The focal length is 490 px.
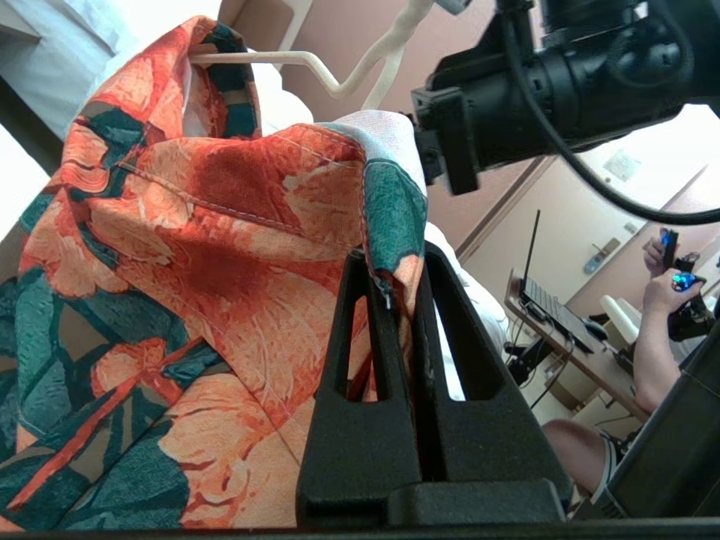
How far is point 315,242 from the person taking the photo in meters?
0.169

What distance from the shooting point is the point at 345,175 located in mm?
155

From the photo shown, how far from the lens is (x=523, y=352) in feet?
4.668

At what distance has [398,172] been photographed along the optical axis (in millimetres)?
125
